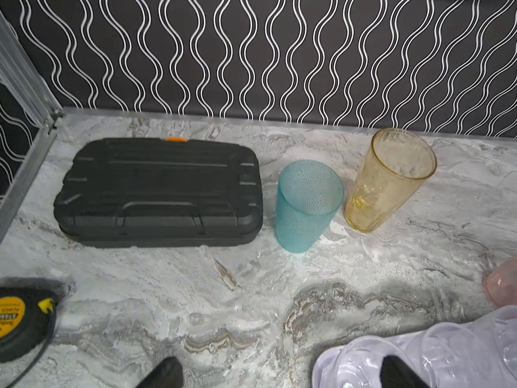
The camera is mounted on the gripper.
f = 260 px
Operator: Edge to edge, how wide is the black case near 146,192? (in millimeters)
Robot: I'd say 144 millimeters.
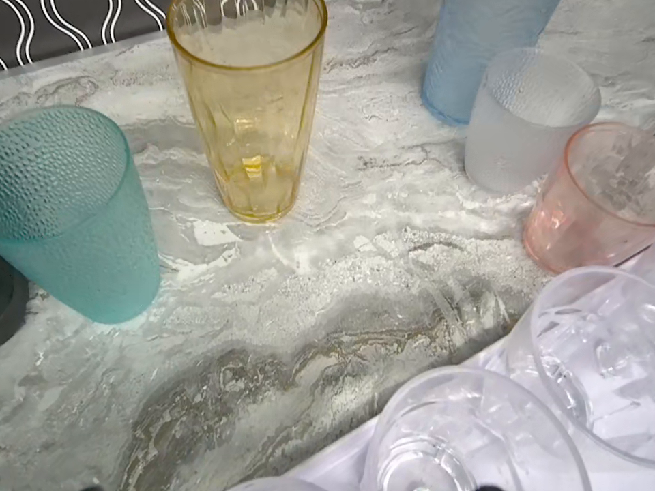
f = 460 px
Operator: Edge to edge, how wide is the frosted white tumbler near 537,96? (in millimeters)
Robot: I'd say 61 millimeters.
